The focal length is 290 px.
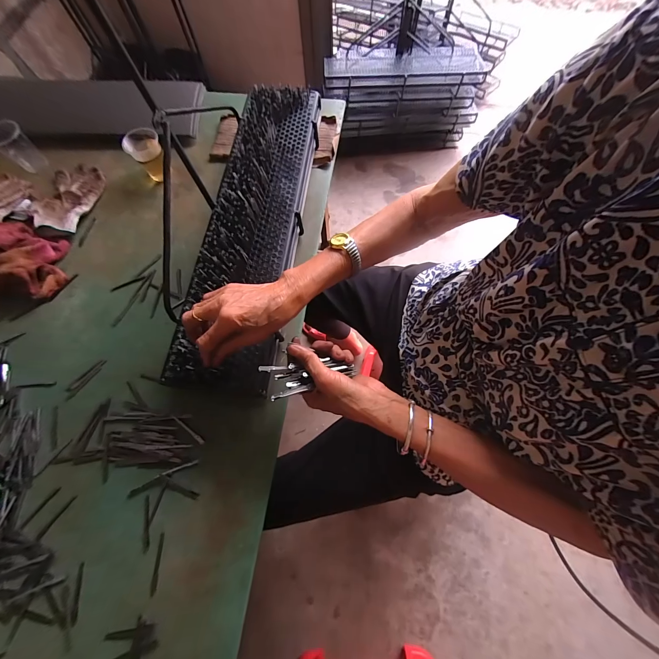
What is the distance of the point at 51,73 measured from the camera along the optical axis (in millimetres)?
1008

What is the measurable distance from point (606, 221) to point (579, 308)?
0.198 ft

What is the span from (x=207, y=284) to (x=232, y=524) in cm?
33.9

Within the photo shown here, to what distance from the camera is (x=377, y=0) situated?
4.864ft

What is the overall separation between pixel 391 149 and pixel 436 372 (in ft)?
4.716

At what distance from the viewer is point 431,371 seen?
0.404 meters

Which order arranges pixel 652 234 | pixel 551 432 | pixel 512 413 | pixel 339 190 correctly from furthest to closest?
pixel 339 190 > pixel 512 413 > pixel 551 432 > pixel 652 234

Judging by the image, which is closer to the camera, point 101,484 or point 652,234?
point 652,234

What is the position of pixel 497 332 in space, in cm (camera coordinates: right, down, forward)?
(17.2, 0.3, 29.2)

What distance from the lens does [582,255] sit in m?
0.192

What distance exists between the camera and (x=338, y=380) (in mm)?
327

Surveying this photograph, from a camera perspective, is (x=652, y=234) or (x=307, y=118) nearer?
(x=652, y=234)

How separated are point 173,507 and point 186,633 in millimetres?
139

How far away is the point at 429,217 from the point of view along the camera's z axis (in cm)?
37.6

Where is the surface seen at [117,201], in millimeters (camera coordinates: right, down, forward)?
(-437, -265, 590)

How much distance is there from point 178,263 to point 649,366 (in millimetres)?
625

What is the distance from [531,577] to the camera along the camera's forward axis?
2.791ft

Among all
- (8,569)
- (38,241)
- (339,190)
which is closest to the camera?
(8,569)

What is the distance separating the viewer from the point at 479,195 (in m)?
0.295

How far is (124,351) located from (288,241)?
1.090 ft

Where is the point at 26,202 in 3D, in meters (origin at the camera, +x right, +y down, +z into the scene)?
(-0.616, -0.259, 0.581)

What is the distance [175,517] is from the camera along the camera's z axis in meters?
0.396
